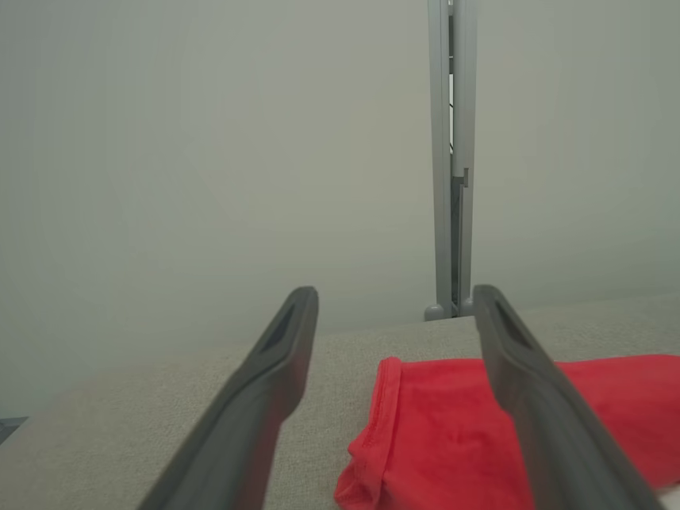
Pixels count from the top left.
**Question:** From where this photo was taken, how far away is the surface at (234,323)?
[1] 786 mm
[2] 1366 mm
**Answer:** [1]

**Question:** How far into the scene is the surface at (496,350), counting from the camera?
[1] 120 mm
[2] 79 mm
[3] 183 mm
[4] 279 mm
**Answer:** [2]

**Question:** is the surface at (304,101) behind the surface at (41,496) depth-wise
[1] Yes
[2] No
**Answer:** [1]

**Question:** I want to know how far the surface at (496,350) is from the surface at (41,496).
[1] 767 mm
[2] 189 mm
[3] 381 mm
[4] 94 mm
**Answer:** [3]

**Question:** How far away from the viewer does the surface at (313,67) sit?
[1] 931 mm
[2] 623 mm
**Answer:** [2]

